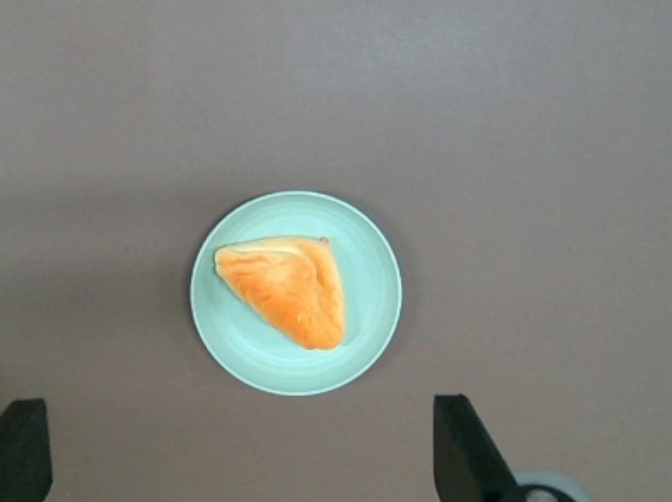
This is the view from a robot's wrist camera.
Input: Can you measure the pale green plate at (x=369, y=320) to the triangular pastry at (x=285, y=289)? [m]
Output: 0.095
Input: Quick check: width of the triangular pastry at (x=285, y=289)? [m]
Output: 0.102
Input: Estimate the camera's range to the triangular pastry at (x=285, y=289). [m]
Output: 0.611
